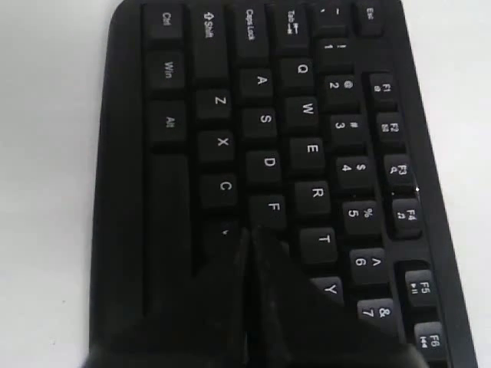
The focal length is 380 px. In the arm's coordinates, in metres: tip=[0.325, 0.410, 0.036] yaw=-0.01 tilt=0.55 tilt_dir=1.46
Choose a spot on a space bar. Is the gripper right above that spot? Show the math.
Space bar: at (167, 268)
Where the gripper would land: (243, 269)
Gap right in the image ≈ -0.028 m
Gap up in the image ≈ 0.000 m
Image right, in the arm's axes = (cos(yaw), sin(yaw)) = (cos(-0.01), sin(-0.01)) = (1.000, -0.010)
Image up, in the arm's axes = (-sin(yaw), cos(yaw)) = (0.010, 1.000)
Move = gap right × image right + gap up × image up = -0.028 × (1.000, -0.010) + 0.000 × (0.010, 1.000) = (-0.028, 0.000) m
New position = tip + move = (0.325, 0.410) + (-0.028, 0.000) = (0.297, 0.410) m
Distance to move = √((-0.028)² + 0.000²) = 0.028 m
Lined up (within 0.02 m)? 0.028 ≥ 0.02, so no
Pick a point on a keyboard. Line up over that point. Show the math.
Keyboard: at (268, 114)
Where the gripper would land: (243, 269)
Gap right in the image ≈ 0.010 m
Gap up in the image ≈ 0.064 m
Image right, in the arm's axes = (cos(yaw), sin(yaw)) = (cos(-0.01), sin(-0.01)) = (1.000, -0.010)
Image up, in the arm's axes = (-sin(yaw), cos(yaw)) = (0.010, 1.000)
Move = gap right × image right + gap up × image up = 0.010 × (1.000, -0.010) + 0.064 × (0.010, 1.000) = (0.011, 0.064) m
New position = tip + move = (0.325, 0.410) + (0.011, 0.064) = (0.336, 0.474) m
Distance to move = √(0.011² + 0.064²) = 0.065 m
Lined up before moving (within 0.02 m)? 0.065 ≥ 0.02, so no
